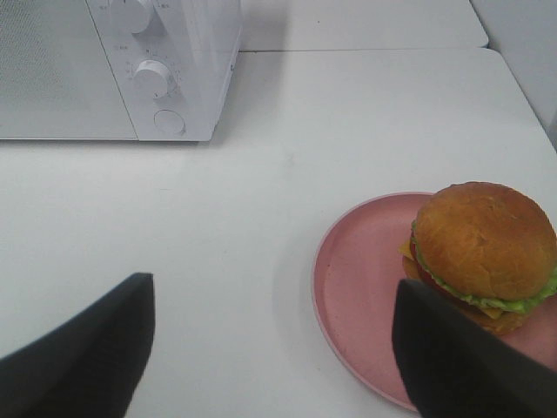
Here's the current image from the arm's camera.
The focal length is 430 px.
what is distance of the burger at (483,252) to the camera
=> It's 29.0 cm away.
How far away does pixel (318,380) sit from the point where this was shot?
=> About 33.6 cm from the camera.
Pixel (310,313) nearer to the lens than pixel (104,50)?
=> Yes.
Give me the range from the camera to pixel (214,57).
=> 52.9 cm, roughly.
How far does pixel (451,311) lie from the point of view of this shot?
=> 10.1 cm.
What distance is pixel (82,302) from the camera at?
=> Roughly 39.8 cm from the viewpoint.
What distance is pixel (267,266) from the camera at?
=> Pixel (267,266) sits about 41.2 cm away.
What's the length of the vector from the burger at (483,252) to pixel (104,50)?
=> I'd say 40.1 cm.
